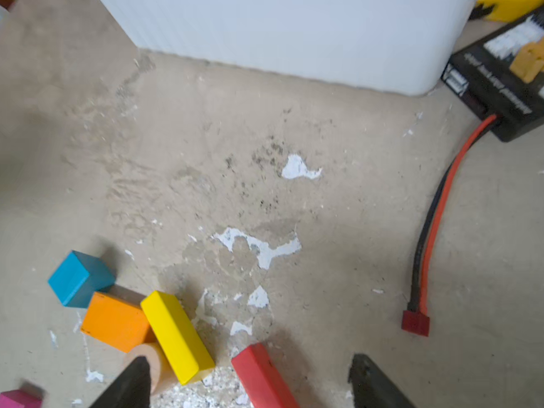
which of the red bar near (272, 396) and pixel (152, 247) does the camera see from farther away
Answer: Pixel (152, 247).
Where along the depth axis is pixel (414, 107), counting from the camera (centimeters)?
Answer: 22.5 centimetres.
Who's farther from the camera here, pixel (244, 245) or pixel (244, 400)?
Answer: Pixel (244, 245).
